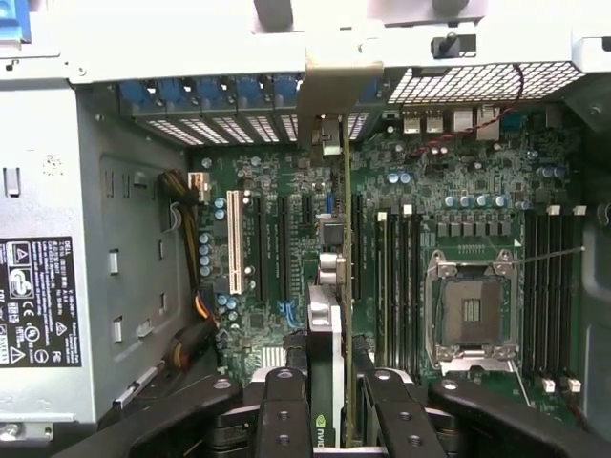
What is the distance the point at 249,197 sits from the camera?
0.314 meters

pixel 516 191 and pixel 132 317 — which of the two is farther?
pixel 516 191

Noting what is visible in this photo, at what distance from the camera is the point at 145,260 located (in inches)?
9.59

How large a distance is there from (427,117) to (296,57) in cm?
16.5

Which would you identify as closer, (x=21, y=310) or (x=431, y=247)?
(x=21, y=310)

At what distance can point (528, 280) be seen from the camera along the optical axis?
0.310 m

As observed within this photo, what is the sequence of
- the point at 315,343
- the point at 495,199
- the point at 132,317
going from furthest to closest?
the point at 495,199
the point at 132,317
the point at 315,343

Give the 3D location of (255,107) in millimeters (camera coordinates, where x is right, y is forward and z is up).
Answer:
(-27, 207, 70)

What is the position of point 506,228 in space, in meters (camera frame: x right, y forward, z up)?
(0.166, 0.306, 0.004)

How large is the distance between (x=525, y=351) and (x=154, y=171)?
0.327 m

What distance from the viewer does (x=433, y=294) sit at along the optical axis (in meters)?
0.316

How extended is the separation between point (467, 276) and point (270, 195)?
0.179 meters

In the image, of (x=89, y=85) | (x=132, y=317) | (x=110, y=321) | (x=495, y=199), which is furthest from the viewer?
(x=495, y=199)

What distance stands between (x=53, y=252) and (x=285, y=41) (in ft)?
0.482

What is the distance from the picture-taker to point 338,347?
0.130 meters

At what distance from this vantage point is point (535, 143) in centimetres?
30.7

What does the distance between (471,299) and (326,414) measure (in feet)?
0.754

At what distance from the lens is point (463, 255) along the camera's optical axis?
12.38 inches

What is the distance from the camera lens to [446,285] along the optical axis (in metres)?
0.315

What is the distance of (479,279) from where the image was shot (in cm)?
31.3

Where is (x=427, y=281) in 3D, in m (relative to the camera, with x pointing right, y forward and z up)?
(0.103, 0.316, -0.041)

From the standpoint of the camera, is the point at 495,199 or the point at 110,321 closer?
the point at 110,321

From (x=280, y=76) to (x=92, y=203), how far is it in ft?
0.375
